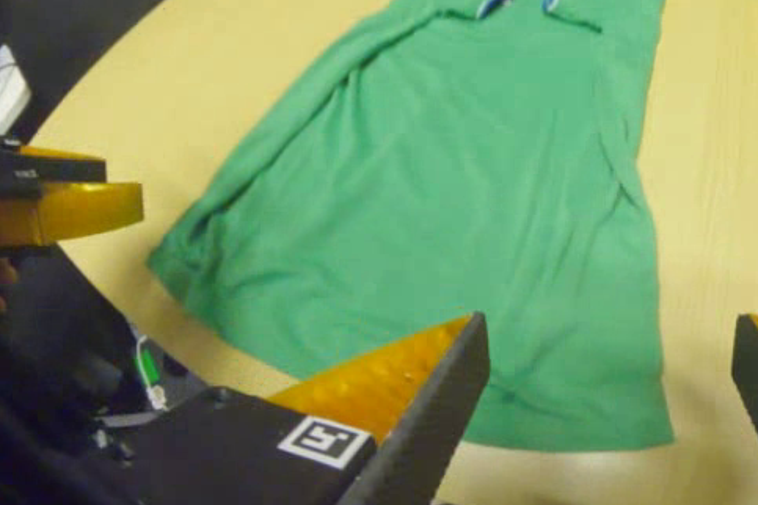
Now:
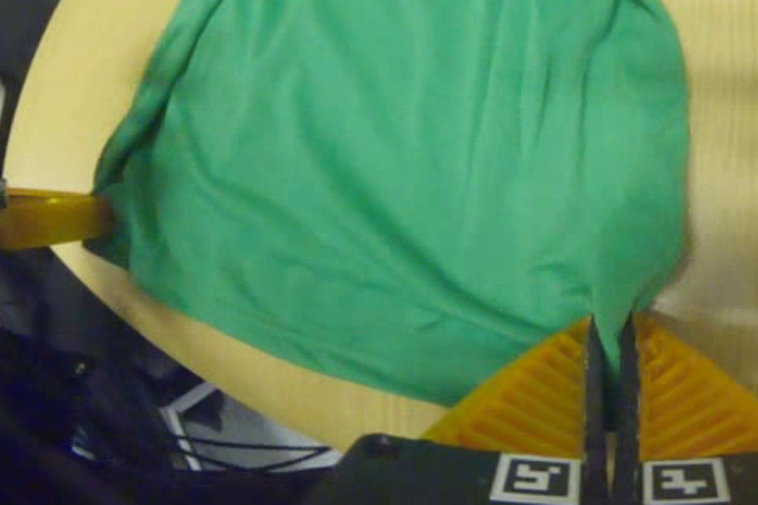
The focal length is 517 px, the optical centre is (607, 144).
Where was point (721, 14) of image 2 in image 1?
[685, 217]
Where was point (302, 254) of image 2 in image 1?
[356, 334]
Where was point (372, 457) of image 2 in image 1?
on the gripper
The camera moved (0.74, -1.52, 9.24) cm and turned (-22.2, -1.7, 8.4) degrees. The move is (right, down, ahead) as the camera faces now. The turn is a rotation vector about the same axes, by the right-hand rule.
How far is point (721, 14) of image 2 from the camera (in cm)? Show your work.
In image 1: (685, 217)
Lens distortion: too large to triangulate
Estimated depth ≈ 19.5 cm
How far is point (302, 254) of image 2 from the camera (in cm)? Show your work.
In image 1: (356, 334)
Lens distortion: too large to triangulate
Estimated depth ≈ 17.7 cm
